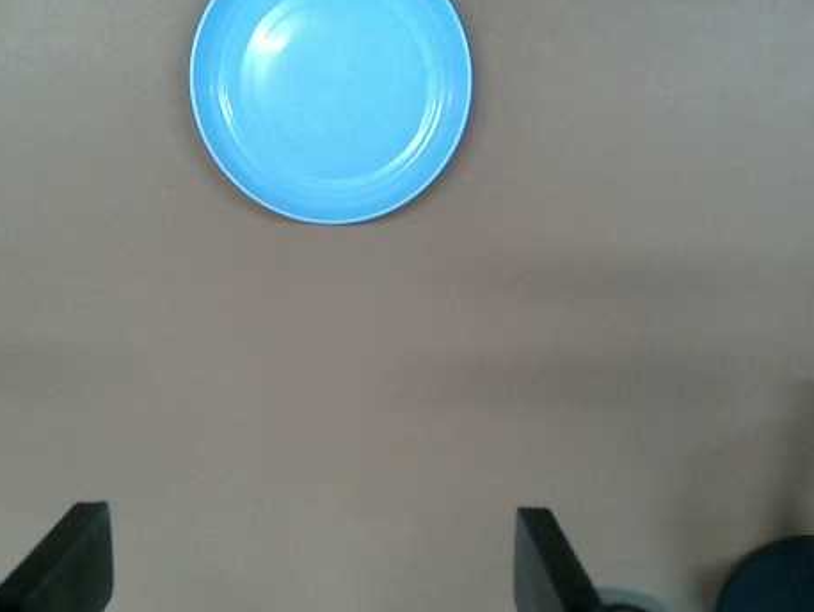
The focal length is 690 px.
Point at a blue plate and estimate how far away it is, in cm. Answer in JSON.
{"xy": [331, 57], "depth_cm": 49.2}
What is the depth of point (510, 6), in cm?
49.5
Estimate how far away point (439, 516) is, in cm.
58.5
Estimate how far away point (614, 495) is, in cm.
58.3
